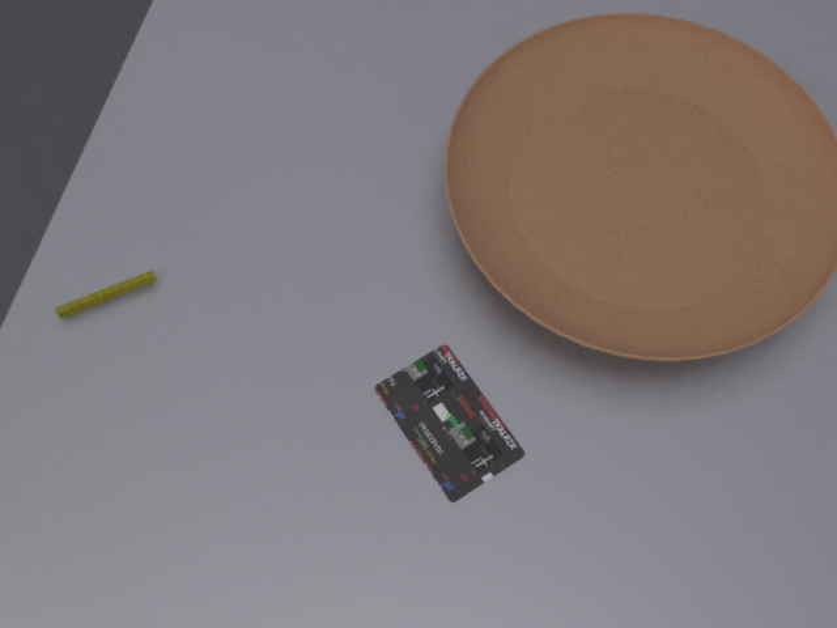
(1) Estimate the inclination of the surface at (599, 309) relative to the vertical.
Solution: 73°.
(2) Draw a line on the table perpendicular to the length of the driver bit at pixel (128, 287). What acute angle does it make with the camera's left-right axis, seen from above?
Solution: 63°.
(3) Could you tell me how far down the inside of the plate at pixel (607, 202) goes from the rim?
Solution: 25 millimetres.
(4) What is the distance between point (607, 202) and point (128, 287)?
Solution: 315 millimetres.
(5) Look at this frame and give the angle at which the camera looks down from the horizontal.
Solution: 66°.
